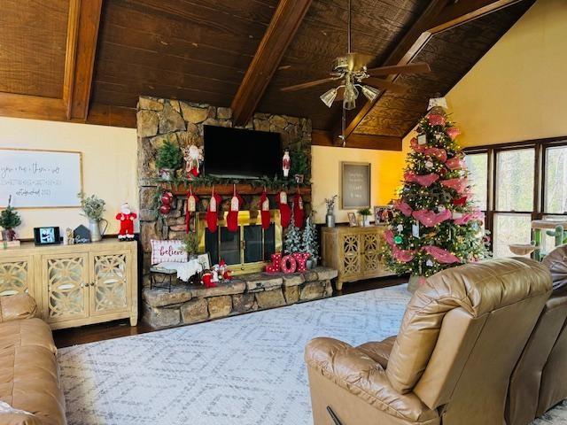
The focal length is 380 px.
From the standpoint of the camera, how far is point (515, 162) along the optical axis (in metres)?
5.69

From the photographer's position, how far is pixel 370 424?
1757 mm

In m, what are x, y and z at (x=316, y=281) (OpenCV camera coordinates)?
(0.46, 0.95, 5.30)

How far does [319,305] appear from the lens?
16.1 feet

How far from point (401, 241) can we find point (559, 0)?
3.78 meters

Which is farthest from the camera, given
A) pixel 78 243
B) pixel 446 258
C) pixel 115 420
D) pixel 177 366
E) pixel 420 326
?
pixel 446 258

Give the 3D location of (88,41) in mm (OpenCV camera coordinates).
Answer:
(-1844, -1618, 3600)

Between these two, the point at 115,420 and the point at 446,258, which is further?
the point at 446,258

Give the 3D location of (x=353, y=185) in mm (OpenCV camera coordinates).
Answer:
(1192, -463, 6539)

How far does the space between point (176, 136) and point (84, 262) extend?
182 cm

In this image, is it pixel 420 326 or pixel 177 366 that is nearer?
pixel 420 326

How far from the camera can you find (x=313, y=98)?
5523 millimetres

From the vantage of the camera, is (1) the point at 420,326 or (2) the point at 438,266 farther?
(2) the point at 438,266

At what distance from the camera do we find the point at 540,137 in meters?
5.30

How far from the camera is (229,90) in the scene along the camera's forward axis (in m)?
4.88

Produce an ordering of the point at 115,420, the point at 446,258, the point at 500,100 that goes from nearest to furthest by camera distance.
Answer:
the point at 115,420 → the point at 446,258 → the point at 500,100

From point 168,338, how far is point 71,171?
2192 millimetres

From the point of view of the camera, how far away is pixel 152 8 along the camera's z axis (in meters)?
3.69

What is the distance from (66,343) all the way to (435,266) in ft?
14.2

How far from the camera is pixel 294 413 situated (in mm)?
2471

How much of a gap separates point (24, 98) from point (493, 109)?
6262mm

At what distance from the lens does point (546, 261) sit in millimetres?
2416

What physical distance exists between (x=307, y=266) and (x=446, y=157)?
2.39 metres
